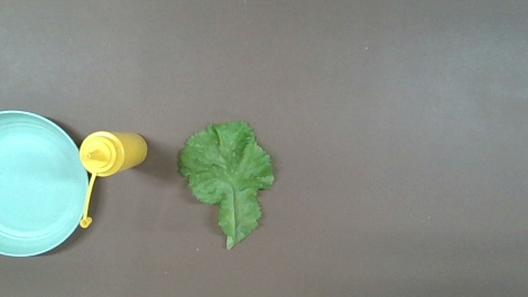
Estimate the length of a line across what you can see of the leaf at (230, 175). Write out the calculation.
Actual size ≈ 14.3 cm
Opposite edges: (202, 130), (259, 219)
Size in pixels = sqrt((259 - 202)^2 + (219 - 130)^2) = 106 px
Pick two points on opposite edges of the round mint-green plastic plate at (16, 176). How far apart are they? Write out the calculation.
Actual size ≈ 19.7 cm
Opposite edges: (15, 111), (15, 256)
Size in pixels = 256 - 111 = 145 px
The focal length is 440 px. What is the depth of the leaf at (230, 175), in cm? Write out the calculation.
Depth = focal length * actual size / size in pixels = 440 * 14.3 / 106 = 59.4 cm
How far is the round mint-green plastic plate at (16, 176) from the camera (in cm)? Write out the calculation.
Depth = focal length * actual size / size in pixels = 440 * 19.7 / 145 = 59.8 cm
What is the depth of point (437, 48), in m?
0.566
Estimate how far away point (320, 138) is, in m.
0.584
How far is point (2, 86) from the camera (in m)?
0.594
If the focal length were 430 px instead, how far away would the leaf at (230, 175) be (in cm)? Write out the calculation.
Depth = focal length * actual size / size in pixels = 430 * 14.3 / 106 = 58.0 cm
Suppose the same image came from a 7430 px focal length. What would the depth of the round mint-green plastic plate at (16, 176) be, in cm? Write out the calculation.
Depth = focal length * actual size / size in pixels = 7430 * 19.7 / 145 = 1009.5 cm
